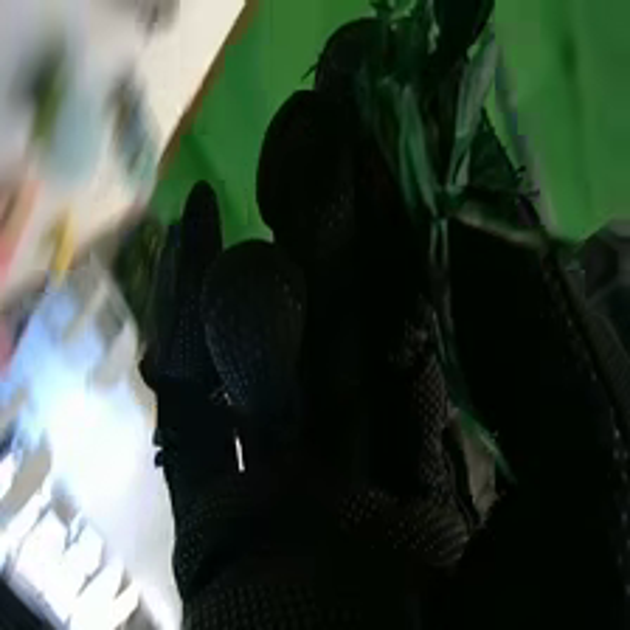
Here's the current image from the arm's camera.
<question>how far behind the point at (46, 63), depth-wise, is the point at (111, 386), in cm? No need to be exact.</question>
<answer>by 255 centimetres</answer>
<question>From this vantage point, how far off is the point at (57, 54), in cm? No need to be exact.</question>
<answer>Roughly 19 centimetres.</answer>
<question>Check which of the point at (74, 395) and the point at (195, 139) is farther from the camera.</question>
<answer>I'd go with the point at (74, 395).</answer>
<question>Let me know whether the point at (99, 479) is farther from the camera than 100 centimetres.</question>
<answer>Yes.</answer>
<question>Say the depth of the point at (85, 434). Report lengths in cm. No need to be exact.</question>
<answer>It's 283 centimetres away.</answer>
